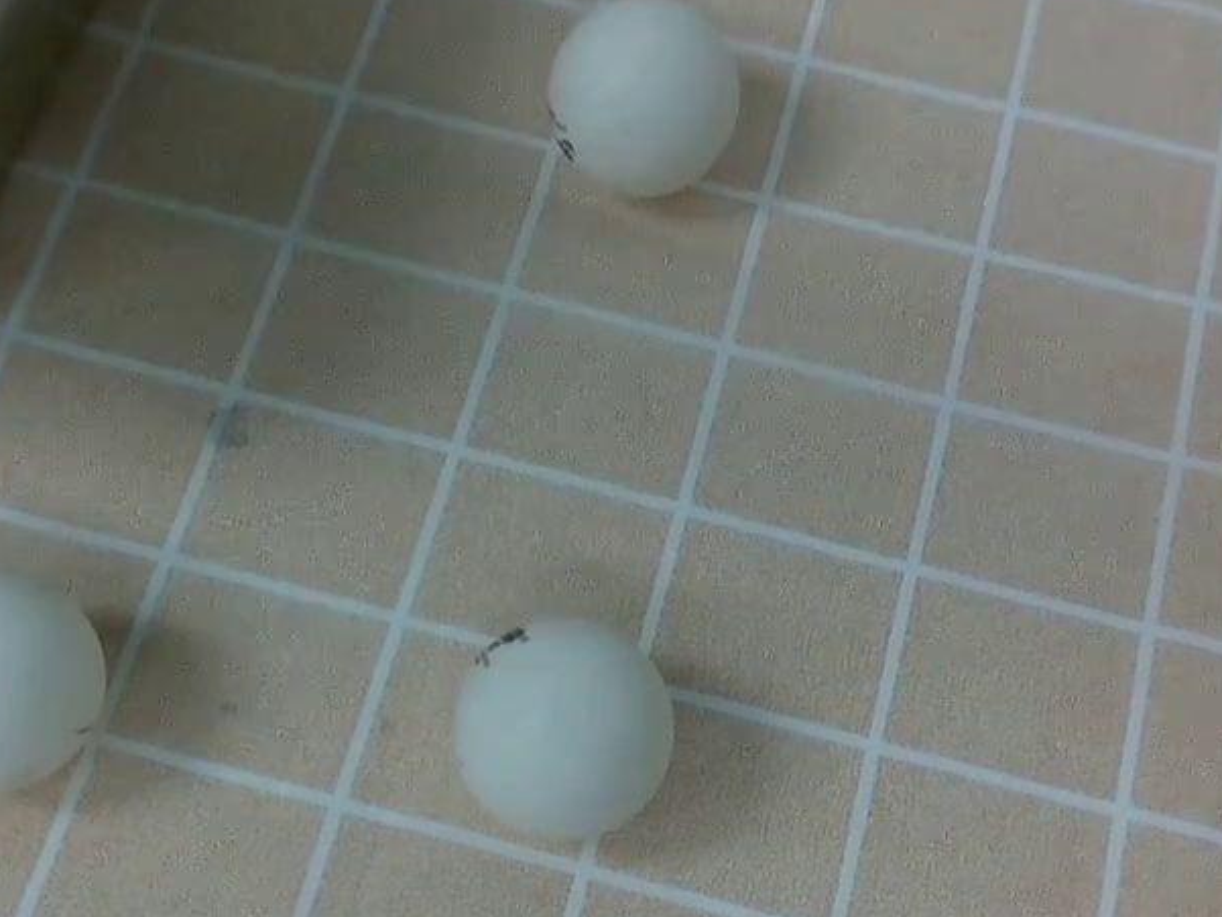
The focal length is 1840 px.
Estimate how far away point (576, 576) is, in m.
0.366
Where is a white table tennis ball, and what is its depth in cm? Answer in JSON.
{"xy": [639, 90], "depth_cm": 37.4}
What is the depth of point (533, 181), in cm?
40.3
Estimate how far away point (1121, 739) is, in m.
0.358
